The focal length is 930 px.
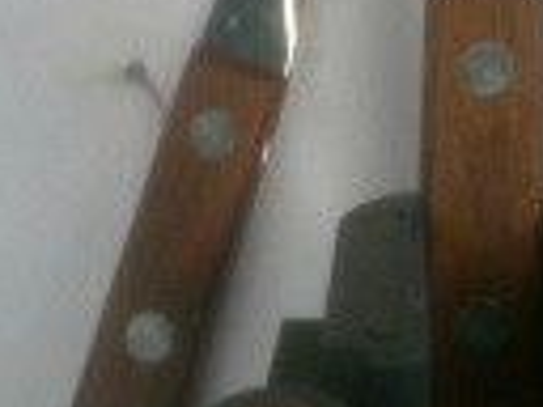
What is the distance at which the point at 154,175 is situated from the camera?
0.12 metres

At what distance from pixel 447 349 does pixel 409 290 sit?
0.043 feet

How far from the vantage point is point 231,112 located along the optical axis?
123 millimetres

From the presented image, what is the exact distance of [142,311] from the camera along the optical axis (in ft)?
0.40

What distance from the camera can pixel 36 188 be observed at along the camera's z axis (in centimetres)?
13.2

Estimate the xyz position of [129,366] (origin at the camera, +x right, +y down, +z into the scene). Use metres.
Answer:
(-0.018, 0.021, 0.121)

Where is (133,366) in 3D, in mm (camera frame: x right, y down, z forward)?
(-17, 21, 121)

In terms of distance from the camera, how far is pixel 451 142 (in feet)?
0.27

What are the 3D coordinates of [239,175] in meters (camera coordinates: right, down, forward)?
(-0.004, -0.004, 0.123)

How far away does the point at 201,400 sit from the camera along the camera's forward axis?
0.13 metres

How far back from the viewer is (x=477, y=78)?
8.3cm

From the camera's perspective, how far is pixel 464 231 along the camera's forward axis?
8.4 centimetres

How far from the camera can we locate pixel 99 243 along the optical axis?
0.13 metres
